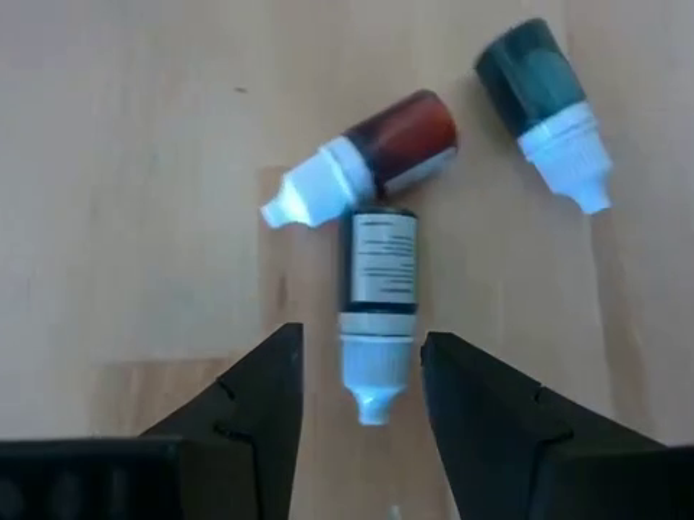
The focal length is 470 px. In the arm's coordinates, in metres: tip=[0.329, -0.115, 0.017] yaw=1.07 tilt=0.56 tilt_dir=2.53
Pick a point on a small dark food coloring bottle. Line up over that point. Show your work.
Small dark food coloring bottle: at (376, 228)
Where the gripper would land: (368, 345)
Offset right in the image ≈ 0.000 m
Offset up in the image ≈ 0.024 m
Image right, in the arm's axes = (cos(yaw), sin(yaw)) = (cos(1.07), sin(1.07)) = (0.480, 0.877)
Image up, in the arm's axes = (-sin(yaw), cos(yaw)) = (-0.877, 0.480)
Move = offset right * image right + offset up * image up = 0.000 * (0.480, 0.877) + 0.024 * (-0.877, 0.480) = (-0.021, 0.012) m
Goal = tip + move = (0.329, -0.115) + (-0.021, 0.012) = (0.308, -0.103) m
Distance to move = sqrt((-0.021)^2 + 0.012^2) = 0.024 m
Lined up before the move (within 0.02 m)? 0.024 >= 0.02, so no
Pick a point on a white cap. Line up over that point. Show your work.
White cap: at (563, 149)
Where the gripper would land: (368, 345)
Offset right in the image ≈ 0.044 m
Offset up in the image ≈ 0.044 m
Image right, in the arm's axes = (cos(yaw), sin(yaw)) = (cos(1.07), sin(1.07)) = (0.480, 0.877)
Image up, in the arm's axes = (-sin(yaw), cos(yaw)) = (-0.877, 0.480)
Move = offset right * image right + offset up * image up = 0.044 * (0.480, 0.877) + 0.044 * (-0.877, 0.480) = (-0.017, 0.060) m
Goal = tip + move = (0.329, -0.115) + (-0.017, 0.060) = (0.312, -0.055) m
Distance to move = sqrt((-0.017)^2 + 0.060^2) = 0.062 m
Lined up before the move (within 0.02 m)? 0.062 >= 0.02, so no
